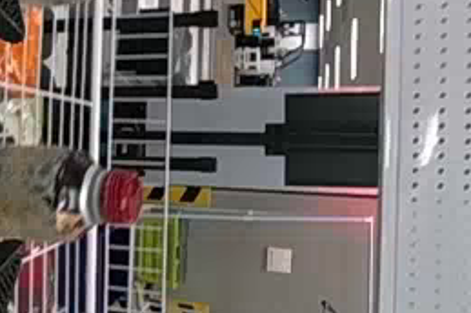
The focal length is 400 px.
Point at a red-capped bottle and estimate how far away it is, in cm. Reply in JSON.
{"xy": [26, 193], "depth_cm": 24.5}
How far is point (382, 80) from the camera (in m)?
0.430
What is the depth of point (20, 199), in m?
0.246
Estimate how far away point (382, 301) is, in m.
0.421
